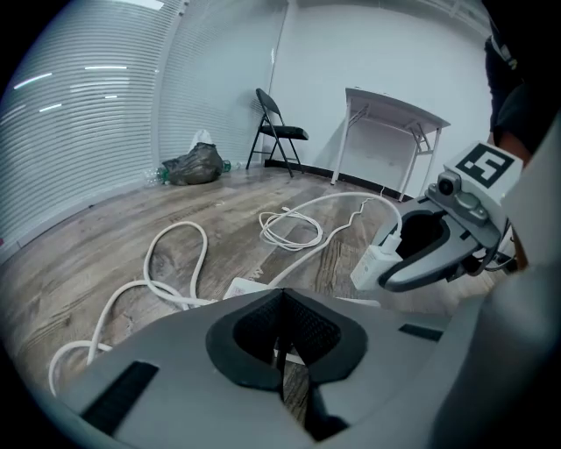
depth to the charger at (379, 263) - 95 mm
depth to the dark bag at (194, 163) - 559 mm
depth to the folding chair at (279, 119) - 1309 mm
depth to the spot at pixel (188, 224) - 285 mm
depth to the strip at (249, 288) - 149 mm
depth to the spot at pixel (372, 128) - 1046 mm
